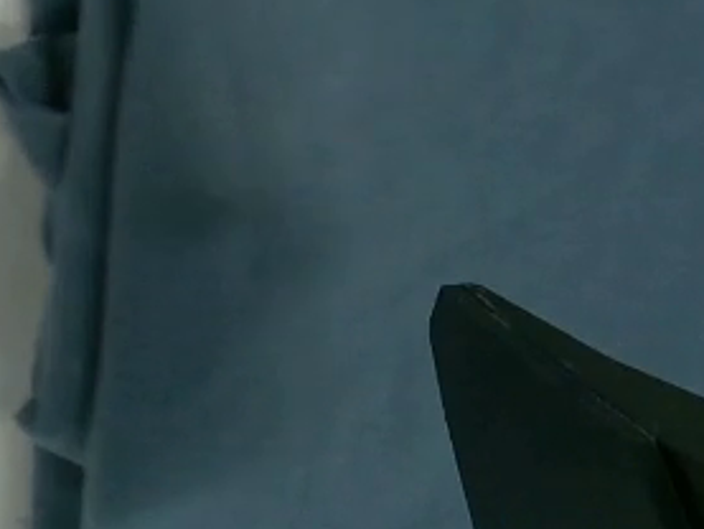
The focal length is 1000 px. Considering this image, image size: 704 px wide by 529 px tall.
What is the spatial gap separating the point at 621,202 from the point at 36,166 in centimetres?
11.7

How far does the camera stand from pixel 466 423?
0.14 meters

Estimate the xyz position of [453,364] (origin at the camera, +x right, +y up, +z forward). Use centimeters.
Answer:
(1.4, -1.4, 14.6)

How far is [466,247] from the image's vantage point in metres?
0.20

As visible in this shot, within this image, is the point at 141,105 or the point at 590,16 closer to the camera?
the point at 141,105

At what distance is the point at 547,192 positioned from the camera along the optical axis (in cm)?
20.5

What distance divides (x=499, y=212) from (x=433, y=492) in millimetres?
58

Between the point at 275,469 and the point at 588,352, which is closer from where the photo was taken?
the point at 588,352

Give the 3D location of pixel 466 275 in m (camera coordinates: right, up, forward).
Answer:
(0.022, -0.002, 0.202)

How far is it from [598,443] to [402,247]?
9.8 centimetres

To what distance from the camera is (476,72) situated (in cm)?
19.2

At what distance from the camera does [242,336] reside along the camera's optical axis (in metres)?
0.18

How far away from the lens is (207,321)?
0.18m

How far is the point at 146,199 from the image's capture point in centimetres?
16.9

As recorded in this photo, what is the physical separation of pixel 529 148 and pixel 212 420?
0.265 ft

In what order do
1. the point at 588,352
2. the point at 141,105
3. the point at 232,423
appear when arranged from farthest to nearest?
the point at 232,423
the point at 141,105
the point at 588,352

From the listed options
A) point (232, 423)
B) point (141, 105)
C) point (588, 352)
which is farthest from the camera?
point (232, 423)

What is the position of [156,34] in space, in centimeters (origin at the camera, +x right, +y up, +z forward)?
(-3.3, 3.9, 16.3)

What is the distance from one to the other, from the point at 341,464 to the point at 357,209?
50 millimetres

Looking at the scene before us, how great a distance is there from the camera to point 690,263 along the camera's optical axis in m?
0.22

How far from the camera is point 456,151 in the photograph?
0.637ft

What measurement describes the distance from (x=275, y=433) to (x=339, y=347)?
0.066ft
